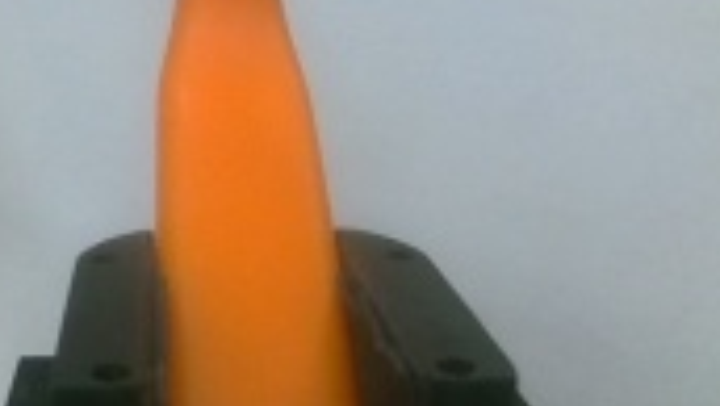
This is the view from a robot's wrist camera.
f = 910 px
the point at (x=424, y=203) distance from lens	25.1 cm
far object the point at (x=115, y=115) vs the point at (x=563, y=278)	The point at (x=115, y=115)
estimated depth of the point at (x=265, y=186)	11.4 cm
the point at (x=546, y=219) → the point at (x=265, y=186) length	14.7 cm
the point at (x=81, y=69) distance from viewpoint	28.8 cm
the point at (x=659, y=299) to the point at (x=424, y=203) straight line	6.0 cm
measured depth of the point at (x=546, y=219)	24.9 cm
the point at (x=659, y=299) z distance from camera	23.2 cm
